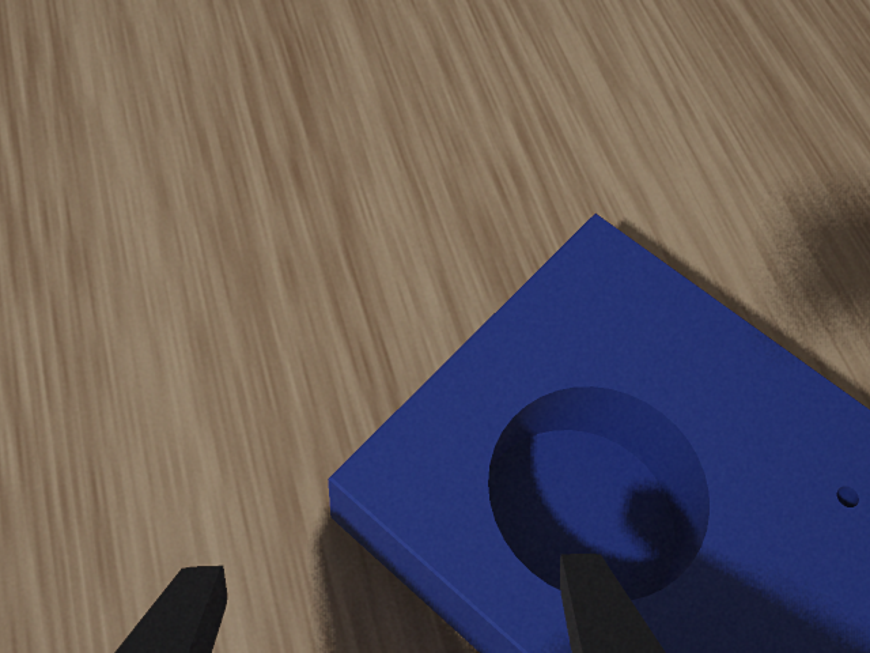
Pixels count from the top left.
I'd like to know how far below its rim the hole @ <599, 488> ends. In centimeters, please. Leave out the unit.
2.1

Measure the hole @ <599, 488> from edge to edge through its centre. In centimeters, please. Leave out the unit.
4.1

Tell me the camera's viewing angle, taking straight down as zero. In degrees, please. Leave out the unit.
30

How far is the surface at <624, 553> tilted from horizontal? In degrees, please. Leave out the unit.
0

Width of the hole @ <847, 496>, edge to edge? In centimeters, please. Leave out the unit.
0.4

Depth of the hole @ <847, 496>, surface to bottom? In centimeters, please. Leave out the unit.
0.5

